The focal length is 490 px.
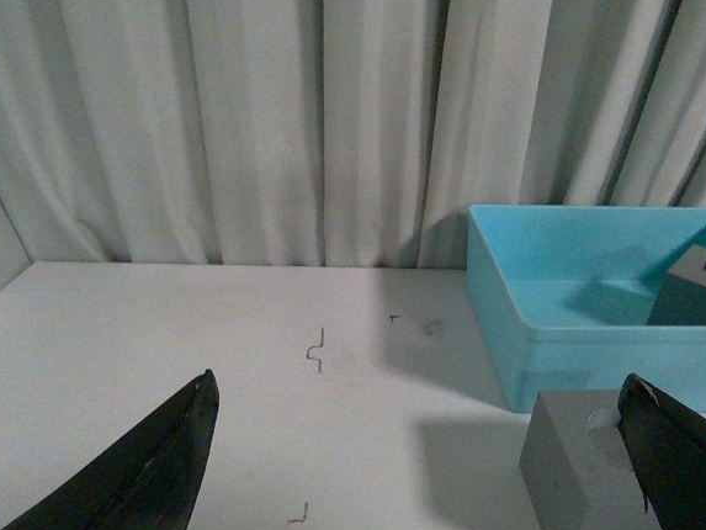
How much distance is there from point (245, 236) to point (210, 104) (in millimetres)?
165

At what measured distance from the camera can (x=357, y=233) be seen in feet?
2.016

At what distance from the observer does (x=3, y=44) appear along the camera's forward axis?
1.674 ft

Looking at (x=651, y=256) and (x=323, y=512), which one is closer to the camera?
(x=323, y=512)

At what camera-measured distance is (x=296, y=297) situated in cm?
58.7

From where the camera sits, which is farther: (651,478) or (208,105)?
(208,105)

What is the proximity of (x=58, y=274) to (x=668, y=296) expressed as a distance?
0.708 meters

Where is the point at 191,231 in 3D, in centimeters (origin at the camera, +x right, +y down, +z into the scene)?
(-20.4, -4.3, 62.6)

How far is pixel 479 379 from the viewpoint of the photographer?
46.7 centimetres

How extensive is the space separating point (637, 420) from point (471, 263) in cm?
48.6

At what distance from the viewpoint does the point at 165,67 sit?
20.19 inches

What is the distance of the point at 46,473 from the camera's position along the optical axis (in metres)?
0.381

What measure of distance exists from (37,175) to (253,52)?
302 mm

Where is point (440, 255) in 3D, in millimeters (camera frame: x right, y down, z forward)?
(112, -12, 629)

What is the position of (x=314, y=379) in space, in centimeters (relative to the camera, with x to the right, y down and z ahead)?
(-3.7, 10.9, 47.1)

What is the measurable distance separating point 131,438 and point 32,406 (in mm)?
456

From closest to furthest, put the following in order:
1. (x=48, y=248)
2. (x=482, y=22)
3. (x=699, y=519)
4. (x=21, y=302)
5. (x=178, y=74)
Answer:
(x=699, y=519), (x=482, y=22), (x=178, y=74), (x=21, y=302), (x=48, y=248)

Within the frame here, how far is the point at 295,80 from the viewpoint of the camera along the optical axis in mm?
515

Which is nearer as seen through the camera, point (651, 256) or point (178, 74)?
point (178, 74)

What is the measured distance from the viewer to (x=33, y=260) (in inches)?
26.05

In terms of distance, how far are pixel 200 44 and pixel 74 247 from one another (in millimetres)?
323

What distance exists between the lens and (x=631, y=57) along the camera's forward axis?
1.610 feet

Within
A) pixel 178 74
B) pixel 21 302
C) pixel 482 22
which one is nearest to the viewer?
pixel 482 22
